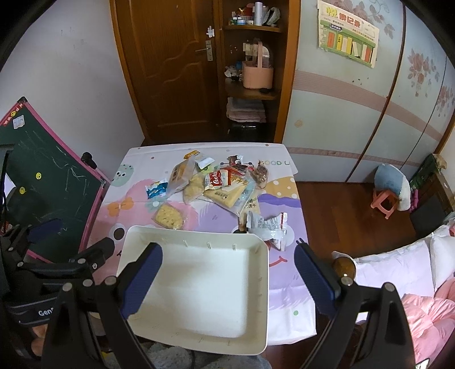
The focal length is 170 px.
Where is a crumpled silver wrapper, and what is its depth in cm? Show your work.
Location: (269, 226)
Endpoints: (248, 230), (286, 231)
Span in the image = sqrt((286 - 248)**2 + (231 - 230)**2) = 38 px
Physical span ~ 9.2 cm
Distance = focal length * physical span / span in the image = 170 * 9.2 / 38 = 41.2 cm
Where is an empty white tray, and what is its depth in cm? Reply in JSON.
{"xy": [199, 286], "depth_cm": 35.7}
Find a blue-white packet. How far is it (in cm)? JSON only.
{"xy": [155, 190], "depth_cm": 50.6}
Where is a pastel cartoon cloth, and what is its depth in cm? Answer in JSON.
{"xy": [293, 218], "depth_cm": 45.4}
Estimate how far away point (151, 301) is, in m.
0.33
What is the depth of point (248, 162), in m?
0.58
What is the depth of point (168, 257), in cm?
39.5
